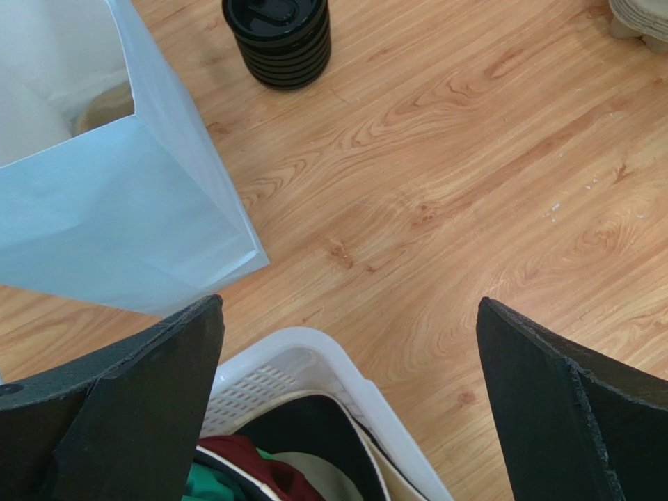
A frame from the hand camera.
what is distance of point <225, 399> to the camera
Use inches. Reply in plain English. Along the camera's viewing axis, point <225, 399> is 13.0 in out.
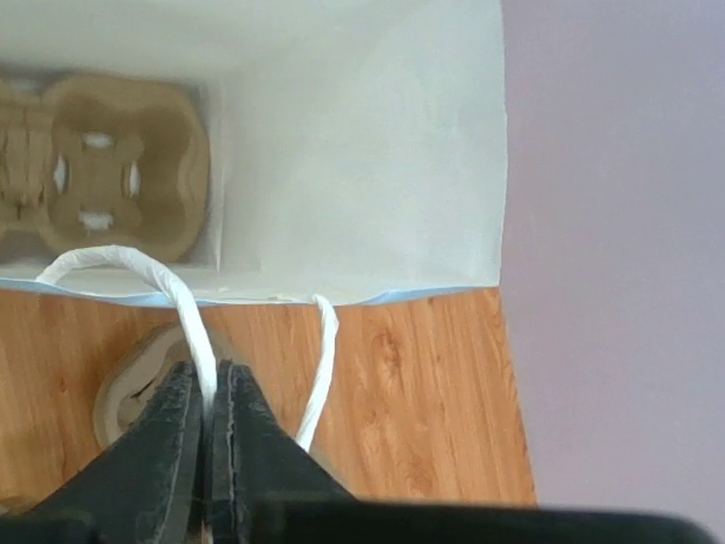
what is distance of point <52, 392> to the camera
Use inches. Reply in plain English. Along the camera's viewing axis, point <52, 392> is 18.9 in out.
